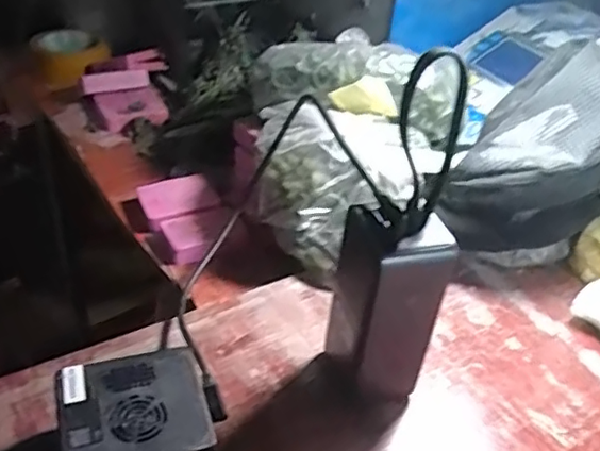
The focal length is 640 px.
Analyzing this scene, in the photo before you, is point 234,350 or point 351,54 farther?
point 351,54

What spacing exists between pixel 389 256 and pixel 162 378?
14.4 centimetres

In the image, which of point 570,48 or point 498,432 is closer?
point 498,432

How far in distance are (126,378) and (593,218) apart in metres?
0.402

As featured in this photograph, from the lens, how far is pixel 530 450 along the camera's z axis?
1.325 feet

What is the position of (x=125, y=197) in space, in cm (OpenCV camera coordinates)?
(-17.2, -2.8, 62.6)

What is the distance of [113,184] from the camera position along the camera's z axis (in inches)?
25.30

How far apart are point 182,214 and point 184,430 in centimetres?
27.3

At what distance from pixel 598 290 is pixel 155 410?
353mm

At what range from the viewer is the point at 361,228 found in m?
0.366

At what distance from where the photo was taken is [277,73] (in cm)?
55.2

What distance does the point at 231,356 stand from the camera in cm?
44.0

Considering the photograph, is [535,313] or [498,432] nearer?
[498,432]

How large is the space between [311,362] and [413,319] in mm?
99

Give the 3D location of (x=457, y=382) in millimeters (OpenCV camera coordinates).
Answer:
(109, 108, 440)

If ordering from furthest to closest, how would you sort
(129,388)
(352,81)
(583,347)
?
(352,81), (583,347), (129,388)

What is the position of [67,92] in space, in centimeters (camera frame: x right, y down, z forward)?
(-28.7, -16.5, 78.7)

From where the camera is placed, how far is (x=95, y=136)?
0.720m

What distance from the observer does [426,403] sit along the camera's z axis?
1.409 feet

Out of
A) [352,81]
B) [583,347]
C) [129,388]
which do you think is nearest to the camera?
[129,388]

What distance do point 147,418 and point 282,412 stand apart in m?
0.100

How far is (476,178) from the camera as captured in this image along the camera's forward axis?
48.7 cm

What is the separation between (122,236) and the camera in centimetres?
127.6
